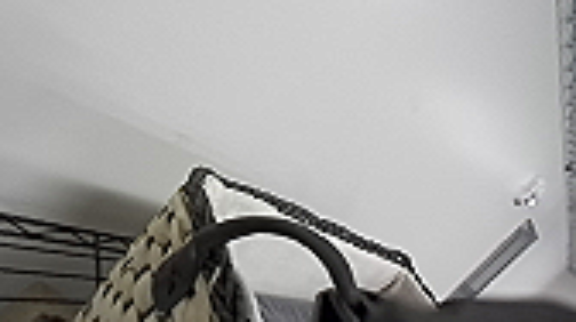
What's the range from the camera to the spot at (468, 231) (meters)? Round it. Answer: 1.16 m
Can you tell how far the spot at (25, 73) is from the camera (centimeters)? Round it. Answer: 31 cm
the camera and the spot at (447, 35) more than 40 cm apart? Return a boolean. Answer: true
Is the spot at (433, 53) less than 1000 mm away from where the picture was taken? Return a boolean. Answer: true
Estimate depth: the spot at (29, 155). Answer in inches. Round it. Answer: 14 in
